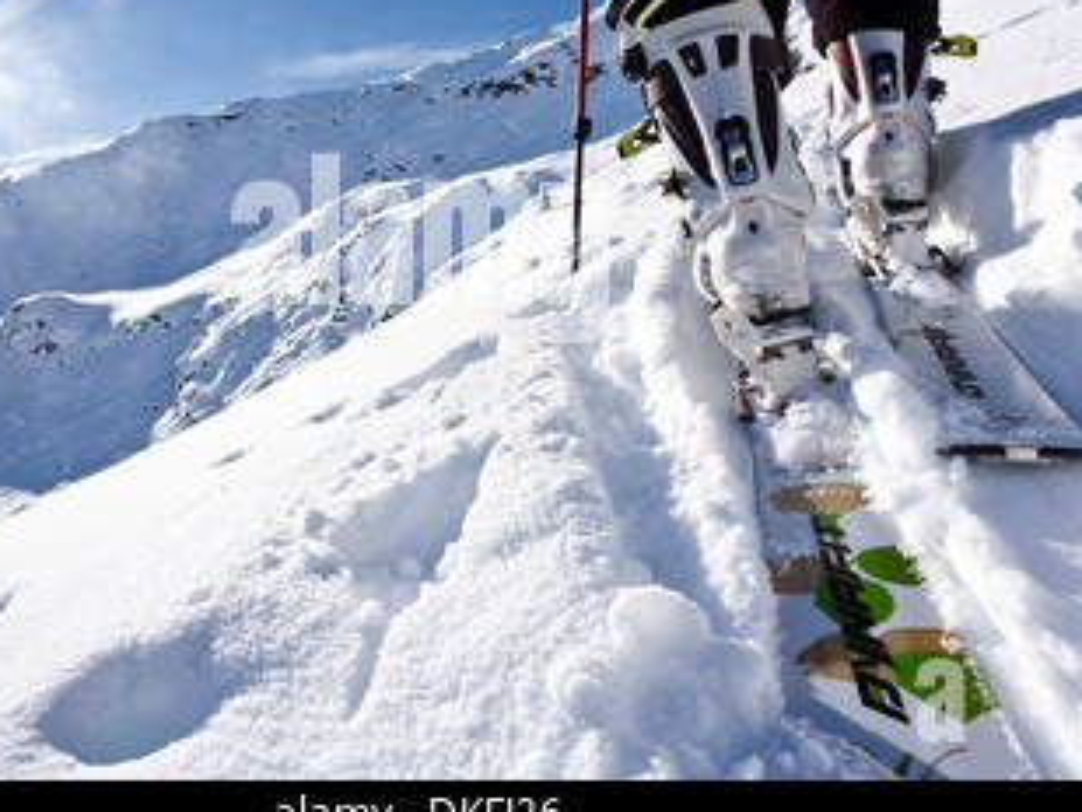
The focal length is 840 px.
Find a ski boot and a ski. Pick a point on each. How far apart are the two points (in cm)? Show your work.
Ski boot: pixel (730, 169), depth ≈ 66.2 cm
Ski: pixel (866, 610), depth ≈ 47.1 cm
Difference across the image ≈ 27.6 cm
Depth difference = 66.2 - 47.1 = 19.1 cm
Distance = sqrt(difference across the image^2 + depth difference^2) = sqrt(27.6^2 + 19.1^2) = 33.6 cm
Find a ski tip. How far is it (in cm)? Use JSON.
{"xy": [1020, 453], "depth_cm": 50.1}
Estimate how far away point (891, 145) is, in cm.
78.9
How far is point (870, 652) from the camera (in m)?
0.445
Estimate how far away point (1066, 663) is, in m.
0.395
